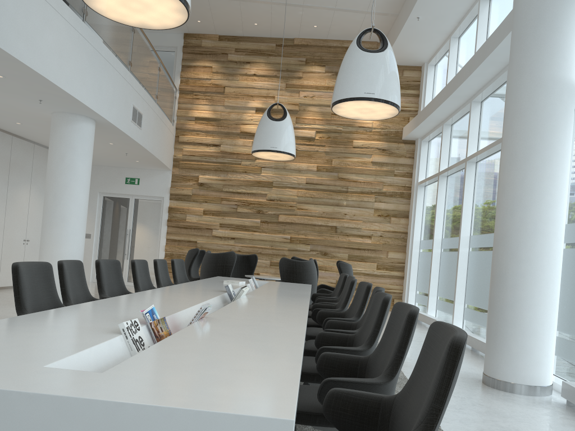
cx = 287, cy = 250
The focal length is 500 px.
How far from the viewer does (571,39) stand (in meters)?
4.96

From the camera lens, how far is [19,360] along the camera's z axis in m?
1.70

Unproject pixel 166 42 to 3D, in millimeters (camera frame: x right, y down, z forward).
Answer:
(-3170, -5441, 13044)

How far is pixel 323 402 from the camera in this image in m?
2.34

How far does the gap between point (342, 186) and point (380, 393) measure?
34.3 feet

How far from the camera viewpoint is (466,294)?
348 inches

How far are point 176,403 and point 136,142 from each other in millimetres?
9087

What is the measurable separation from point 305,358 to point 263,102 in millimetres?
10265

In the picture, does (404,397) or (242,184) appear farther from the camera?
(242,184)

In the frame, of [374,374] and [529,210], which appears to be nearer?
[374,374]

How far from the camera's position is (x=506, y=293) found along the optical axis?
199 inches

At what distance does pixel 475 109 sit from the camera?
8941mm

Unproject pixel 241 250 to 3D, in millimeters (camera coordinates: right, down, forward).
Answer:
(-1183, 15, 12718)

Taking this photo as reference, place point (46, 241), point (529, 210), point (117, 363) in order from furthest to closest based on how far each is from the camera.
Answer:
1. point (46, 241)
2. point (529, 210)
3. point (117, 363)

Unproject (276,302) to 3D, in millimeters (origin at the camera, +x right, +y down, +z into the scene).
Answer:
(-99, 476, 4486)

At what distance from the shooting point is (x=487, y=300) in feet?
25.9

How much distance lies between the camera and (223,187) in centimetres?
1283

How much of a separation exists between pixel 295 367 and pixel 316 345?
1.80 m

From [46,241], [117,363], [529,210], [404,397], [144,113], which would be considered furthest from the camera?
[144,113]

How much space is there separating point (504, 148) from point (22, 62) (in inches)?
214

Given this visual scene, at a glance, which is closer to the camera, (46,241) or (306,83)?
(46,241)

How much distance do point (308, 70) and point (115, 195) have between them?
19.7ft

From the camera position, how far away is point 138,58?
9.43 m
